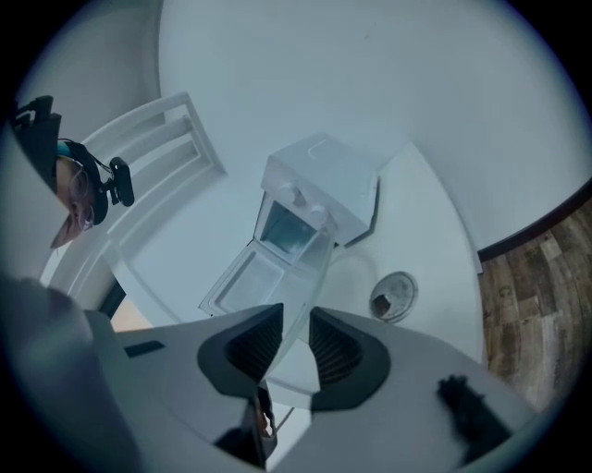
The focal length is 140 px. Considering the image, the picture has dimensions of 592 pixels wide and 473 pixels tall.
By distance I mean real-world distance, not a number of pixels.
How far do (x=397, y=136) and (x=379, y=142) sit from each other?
0.065 meters

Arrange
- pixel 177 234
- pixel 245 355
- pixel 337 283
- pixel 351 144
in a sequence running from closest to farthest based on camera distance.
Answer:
pixel 245 355 < pixel 337 283 < pixel 351 144 < pixel 177 234

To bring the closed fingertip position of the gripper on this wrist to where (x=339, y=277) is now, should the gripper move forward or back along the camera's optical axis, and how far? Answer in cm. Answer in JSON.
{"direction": "forward", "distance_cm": 17.5}

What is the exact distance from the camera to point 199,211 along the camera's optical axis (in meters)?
0.789

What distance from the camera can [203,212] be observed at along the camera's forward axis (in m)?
0.793

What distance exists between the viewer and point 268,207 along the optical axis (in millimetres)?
395

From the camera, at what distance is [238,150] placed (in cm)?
72.5

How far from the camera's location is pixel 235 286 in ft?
1.596

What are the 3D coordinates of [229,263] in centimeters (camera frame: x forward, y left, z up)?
(72.9, 38.4, -14.9)

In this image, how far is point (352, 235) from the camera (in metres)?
0.281

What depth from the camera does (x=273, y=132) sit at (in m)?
0.552

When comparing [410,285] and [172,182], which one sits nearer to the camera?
[410,285]

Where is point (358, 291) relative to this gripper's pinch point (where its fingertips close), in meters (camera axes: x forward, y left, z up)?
(0.094, -0.100, -0.032)

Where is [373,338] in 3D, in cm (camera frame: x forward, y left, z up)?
(5.6, -3.8, -5.1)

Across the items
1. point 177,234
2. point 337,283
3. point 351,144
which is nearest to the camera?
point 337,283

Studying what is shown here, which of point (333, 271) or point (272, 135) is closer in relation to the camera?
point (333, 271)

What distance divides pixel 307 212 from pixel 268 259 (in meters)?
0.349

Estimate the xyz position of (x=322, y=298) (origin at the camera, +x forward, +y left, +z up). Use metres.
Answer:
(0.286, -0.052, -0.134)

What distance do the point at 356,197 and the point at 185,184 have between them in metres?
1.141

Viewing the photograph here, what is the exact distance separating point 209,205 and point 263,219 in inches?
24.59

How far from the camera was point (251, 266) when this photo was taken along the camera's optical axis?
543 mm

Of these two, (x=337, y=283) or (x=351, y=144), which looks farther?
(x=351, y=144)

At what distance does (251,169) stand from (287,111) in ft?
1.437

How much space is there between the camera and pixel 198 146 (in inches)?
33.95

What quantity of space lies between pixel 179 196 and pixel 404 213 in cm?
118.6

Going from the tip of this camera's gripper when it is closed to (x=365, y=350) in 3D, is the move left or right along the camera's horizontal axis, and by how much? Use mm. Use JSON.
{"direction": "right", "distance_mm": 37}

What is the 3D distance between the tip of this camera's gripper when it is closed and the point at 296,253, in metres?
0.533
